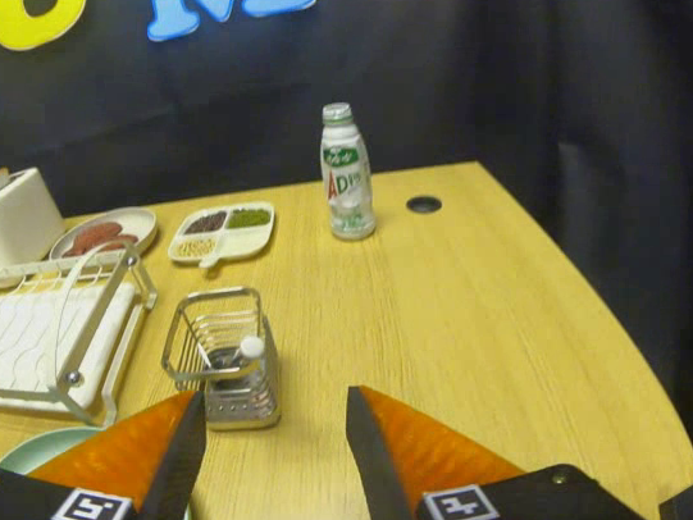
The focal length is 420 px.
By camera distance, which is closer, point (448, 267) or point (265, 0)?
point (448, 267)

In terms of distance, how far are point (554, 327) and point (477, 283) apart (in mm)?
112

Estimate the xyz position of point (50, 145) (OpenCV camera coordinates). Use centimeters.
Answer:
(-63.3, -28.0, 71.0)

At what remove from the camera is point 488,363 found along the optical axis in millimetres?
349

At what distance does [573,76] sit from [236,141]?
700 millimetres

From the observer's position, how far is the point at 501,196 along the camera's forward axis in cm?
64.3

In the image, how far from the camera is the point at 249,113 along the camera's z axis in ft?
2.486

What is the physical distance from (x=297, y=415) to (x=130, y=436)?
0.241 meters

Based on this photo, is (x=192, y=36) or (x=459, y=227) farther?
(x=192, y=36)

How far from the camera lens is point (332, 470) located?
0.889 feet

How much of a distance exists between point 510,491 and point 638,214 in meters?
0.804

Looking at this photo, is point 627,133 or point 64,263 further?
point 627,133

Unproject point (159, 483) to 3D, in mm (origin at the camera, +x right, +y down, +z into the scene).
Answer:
(-42, 63, 80)

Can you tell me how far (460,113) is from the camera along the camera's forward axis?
2.601ft

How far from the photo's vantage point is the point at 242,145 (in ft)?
2.604

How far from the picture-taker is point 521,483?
7.6 cm

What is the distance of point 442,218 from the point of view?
604 millimetres

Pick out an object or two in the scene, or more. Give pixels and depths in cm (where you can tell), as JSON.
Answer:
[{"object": "wire basket", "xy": [224, 363]}, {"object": "plate", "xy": [26, 454], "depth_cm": 22.8}, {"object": "dish rack", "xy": [3, 340], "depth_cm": 40.3}]
